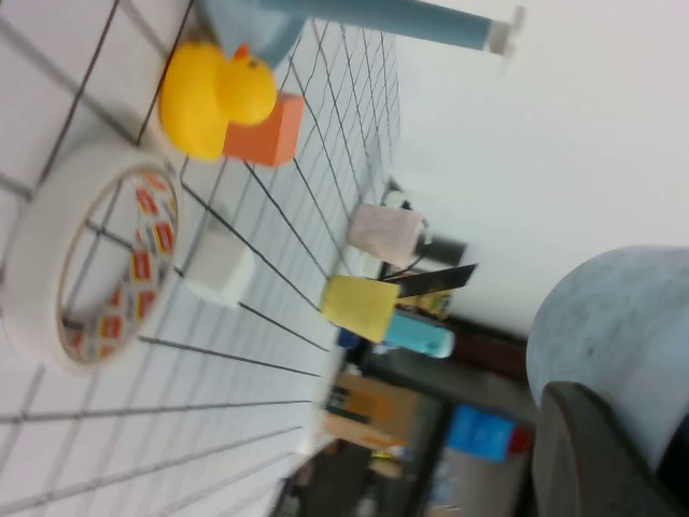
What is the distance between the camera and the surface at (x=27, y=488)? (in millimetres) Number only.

275

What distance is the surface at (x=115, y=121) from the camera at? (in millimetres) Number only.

258

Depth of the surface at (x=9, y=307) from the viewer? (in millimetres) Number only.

221

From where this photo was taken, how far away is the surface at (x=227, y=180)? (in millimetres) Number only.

390

